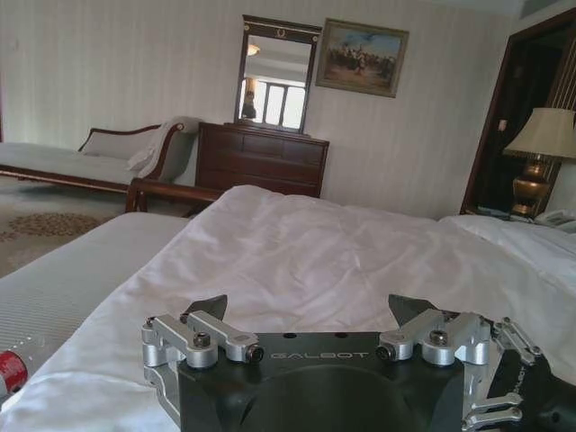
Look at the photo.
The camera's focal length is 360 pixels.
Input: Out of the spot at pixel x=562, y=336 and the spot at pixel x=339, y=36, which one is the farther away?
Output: the spot at pixel x=339, y=36
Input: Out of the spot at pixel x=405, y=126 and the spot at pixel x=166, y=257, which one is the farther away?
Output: the spot at pixel x=405, y=126
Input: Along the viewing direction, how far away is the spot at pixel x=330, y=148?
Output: 12.0ft
